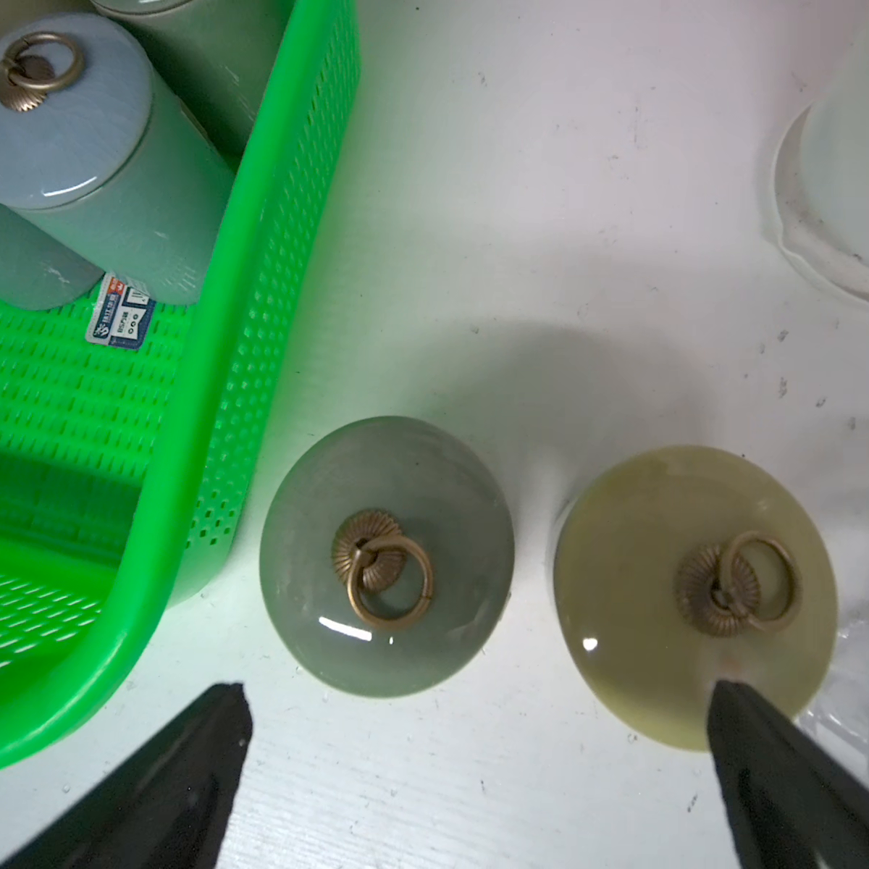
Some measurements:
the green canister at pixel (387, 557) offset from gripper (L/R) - left by 2.5 cm
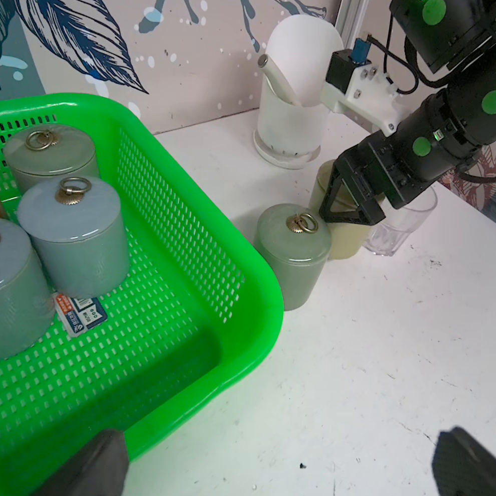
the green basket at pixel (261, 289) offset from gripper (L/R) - left by 1.8 cm
